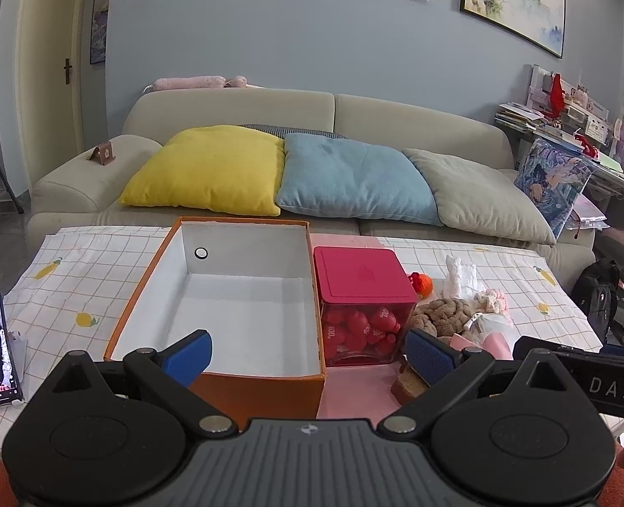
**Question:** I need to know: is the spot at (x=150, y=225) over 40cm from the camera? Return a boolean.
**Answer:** True

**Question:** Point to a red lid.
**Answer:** (x=360, y=277)

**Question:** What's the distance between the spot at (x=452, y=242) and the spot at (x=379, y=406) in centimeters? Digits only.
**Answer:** 53.4

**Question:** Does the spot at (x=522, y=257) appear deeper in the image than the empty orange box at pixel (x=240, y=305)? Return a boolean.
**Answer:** True

